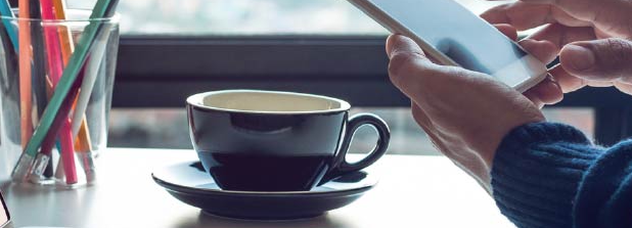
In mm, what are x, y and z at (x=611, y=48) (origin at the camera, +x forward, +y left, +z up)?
(811, -203, 45)

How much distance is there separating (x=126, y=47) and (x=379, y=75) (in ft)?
0.99

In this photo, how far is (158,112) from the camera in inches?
56.3

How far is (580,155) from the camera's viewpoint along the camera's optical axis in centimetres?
64

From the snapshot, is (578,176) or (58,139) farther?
(58,139)

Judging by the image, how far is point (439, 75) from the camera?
28.7 inches

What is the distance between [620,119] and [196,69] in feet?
1.66

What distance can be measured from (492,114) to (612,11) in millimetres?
252

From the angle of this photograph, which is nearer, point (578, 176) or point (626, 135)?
point (578, 176)

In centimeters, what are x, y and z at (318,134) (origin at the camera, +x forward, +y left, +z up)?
(81, 0, -1)

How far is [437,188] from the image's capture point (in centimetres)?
94

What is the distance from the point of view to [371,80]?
1.40 m

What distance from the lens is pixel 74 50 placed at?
0.91 m

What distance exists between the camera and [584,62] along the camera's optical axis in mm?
781

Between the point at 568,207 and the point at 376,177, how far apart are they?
266mm

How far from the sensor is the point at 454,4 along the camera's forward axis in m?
0.86

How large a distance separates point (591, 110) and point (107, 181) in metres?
0.69

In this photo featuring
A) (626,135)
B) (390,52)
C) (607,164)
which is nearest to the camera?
(607,164)

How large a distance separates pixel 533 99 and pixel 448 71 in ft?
0.58

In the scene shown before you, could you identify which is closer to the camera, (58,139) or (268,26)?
(58,139)

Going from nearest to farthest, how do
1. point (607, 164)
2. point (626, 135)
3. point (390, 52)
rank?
1. point (607, 164)
2. point (390, 52)
3. point (626, 135)

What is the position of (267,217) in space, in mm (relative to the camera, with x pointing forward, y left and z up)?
(808, 33, -70)

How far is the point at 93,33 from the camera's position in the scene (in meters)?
0.91
